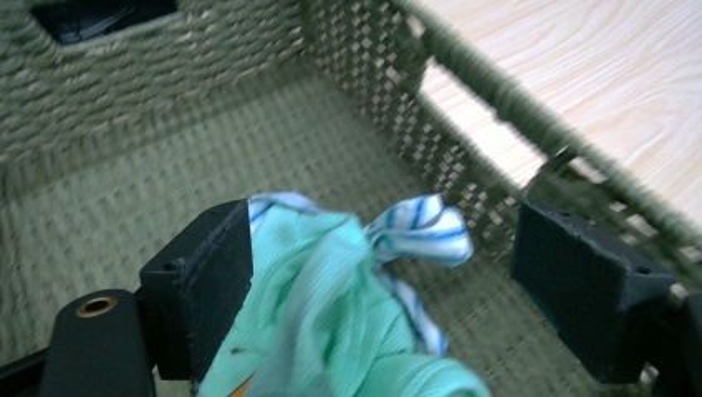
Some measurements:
From where the picture was taken, the spot at (358, 35) is about 233 mm away.
The spot at (557, 217) and the spot at (477, 177) are 124 mm apart.
The estimated depth of the spot at (477, 177) from the camera is 201 mm.
The camera sees the spot at (457, 174) at a depth of 216 mm.
From the camera's viewpoint, the closer of the spot at (456, 303) and the spot at (557, 217) is the spot at (557, 217).
